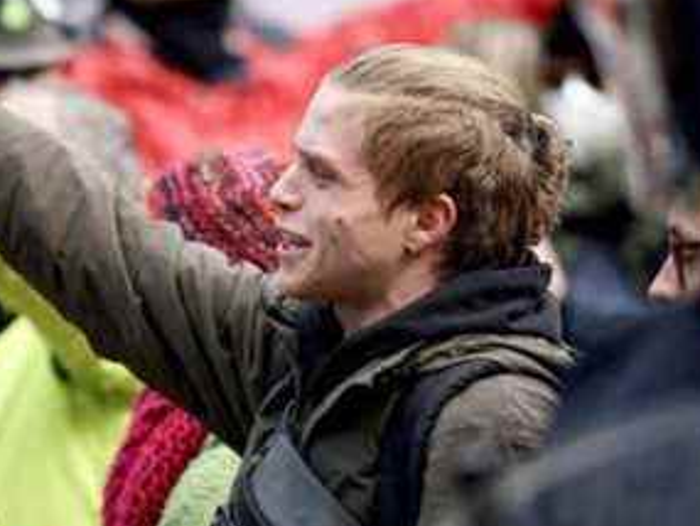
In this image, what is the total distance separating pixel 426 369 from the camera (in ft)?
27.8

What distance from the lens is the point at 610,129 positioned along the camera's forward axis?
53.9ft

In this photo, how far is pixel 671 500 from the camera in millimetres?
5243

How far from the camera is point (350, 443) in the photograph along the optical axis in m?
8.51

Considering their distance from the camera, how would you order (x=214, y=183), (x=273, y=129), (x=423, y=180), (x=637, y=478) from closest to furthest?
(x=637, y=478)
(x=423, y=180)
(x=214, y=183)
(x=273, y=129)

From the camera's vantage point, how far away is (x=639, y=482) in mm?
5247

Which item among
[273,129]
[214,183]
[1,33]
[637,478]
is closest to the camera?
[637,478]

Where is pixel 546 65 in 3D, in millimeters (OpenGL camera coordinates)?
(413, 415, -17857)

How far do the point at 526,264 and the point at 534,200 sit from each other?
71mm

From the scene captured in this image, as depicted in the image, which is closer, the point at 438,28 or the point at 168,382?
the point at 168,382

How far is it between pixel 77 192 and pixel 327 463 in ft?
1.70

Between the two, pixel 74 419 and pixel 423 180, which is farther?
pixel 74 419

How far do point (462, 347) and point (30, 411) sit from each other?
136 inches

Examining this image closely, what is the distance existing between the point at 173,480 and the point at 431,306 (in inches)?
65.6

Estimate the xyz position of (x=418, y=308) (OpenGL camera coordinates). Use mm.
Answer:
(69, -46, -8548)

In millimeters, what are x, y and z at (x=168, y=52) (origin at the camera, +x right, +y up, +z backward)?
(-374, 433, -17504)

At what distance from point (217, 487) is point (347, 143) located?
3.43ft

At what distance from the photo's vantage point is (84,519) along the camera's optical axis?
1196cm

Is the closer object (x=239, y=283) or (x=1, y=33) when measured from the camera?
(x=239, y=283)

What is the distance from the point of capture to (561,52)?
17.7m

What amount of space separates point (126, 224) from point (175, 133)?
26.6 feet

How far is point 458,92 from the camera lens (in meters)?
8.87

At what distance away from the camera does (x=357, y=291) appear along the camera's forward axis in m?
8.77
